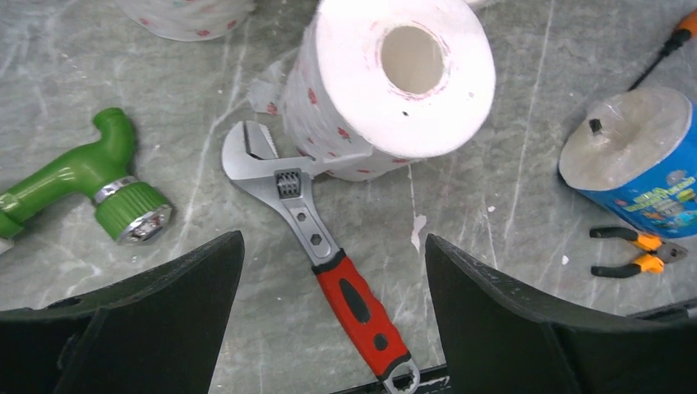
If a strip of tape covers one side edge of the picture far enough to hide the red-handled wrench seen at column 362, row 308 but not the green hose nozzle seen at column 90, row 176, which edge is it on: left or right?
Right.
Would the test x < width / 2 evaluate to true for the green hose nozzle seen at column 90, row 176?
Yes.
